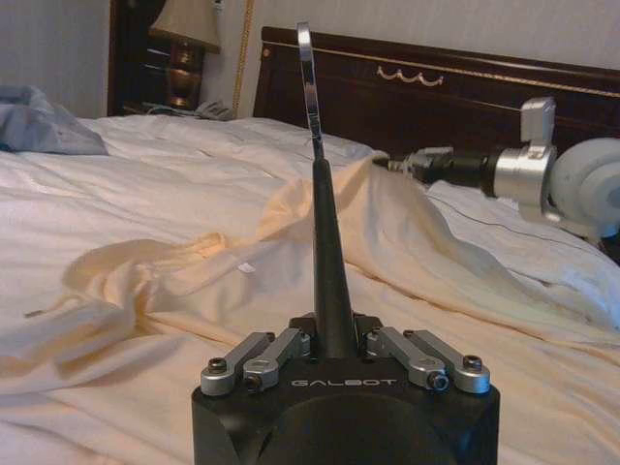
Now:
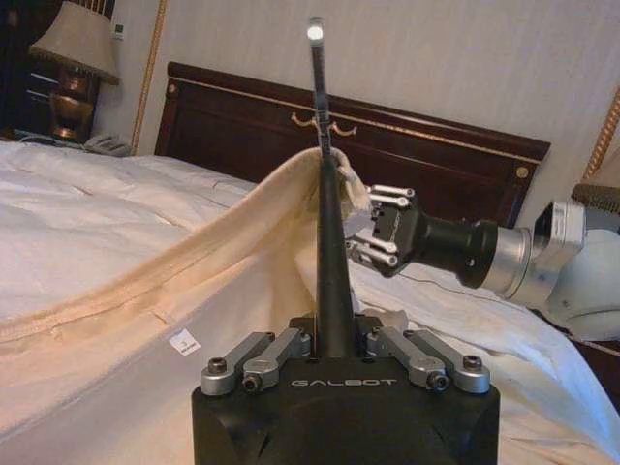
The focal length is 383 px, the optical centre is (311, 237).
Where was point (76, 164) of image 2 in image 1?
[196, 131]
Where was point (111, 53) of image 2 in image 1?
[213, 25]
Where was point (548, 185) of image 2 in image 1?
out of view
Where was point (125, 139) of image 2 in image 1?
[228, 104]
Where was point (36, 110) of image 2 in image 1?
[153, 83]
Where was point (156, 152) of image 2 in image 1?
[254, 114]
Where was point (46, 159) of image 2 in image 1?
[175, 128]
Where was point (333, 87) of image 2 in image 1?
[422, 36]
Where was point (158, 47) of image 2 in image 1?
[252, 14]
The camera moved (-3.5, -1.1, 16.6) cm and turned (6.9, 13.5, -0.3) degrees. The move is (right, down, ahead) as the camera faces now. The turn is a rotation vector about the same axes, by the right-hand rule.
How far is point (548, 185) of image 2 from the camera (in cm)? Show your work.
In image 1: out of view, so can't triangulate
Depth ≈ 156.3 cm
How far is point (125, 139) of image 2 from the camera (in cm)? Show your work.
In image 1: (228, 104)
Lens distortion: small
Without the rotation = (228, 104) rotated by (-6.9, -13.5, 0.3) degrees = (132, 145)
Parallax in x = 132 - 125 = 7 px, too small to triangulate
Depth ≈ 235.8 cm
